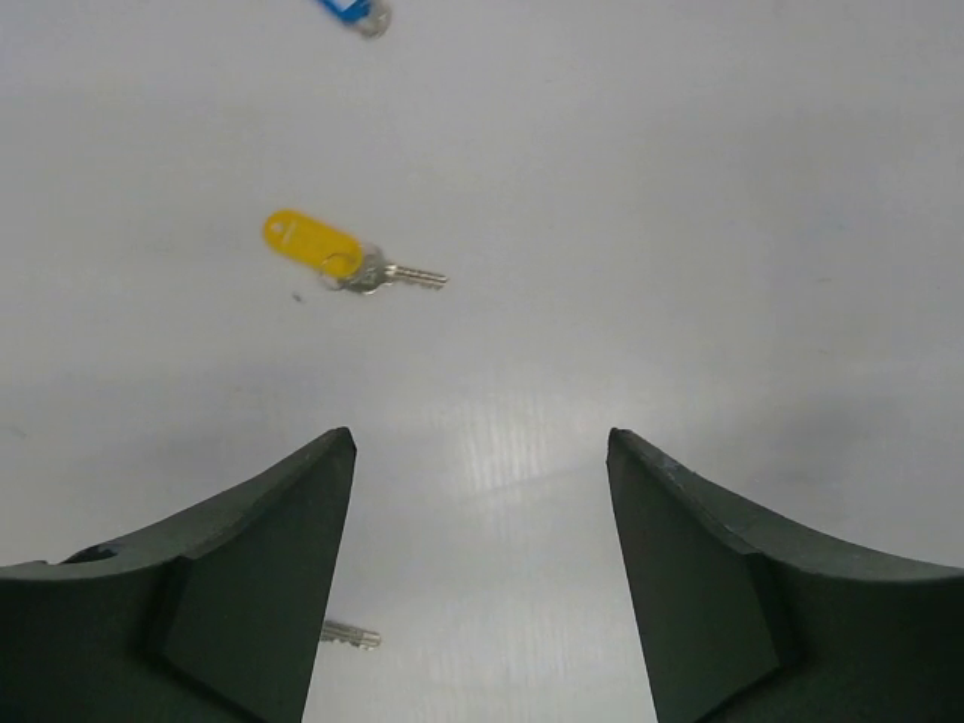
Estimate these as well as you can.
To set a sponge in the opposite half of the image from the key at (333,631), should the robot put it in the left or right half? right
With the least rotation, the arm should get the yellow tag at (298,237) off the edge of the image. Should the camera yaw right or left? right
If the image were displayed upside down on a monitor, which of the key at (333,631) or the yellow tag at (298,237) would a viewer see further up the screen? the key
